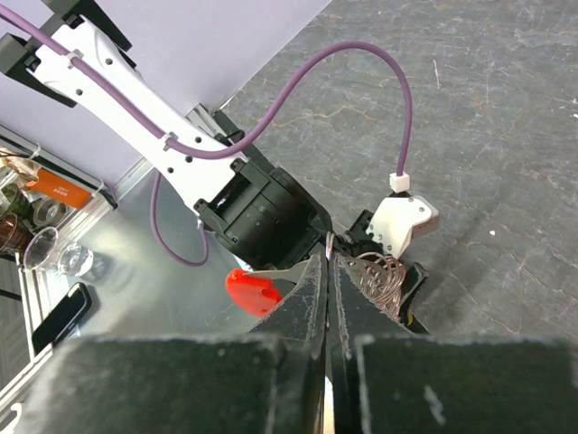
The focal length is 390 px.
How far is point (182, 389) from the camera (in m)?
0.031
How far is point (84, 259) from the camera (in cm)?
81.1
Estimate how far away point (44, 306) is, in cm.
82.8
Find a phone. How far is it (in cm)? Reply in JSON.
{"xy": [72, 306], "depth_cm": 76.3}
